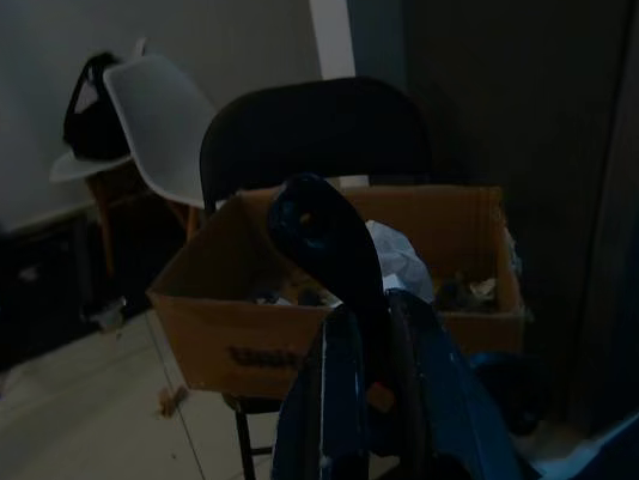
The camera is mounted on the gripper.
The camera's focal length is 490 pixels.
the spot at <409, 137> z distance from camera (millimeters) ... 835
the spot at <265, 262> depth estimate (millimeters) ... 845
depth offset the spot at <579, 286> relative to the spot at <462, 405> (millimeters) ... 687
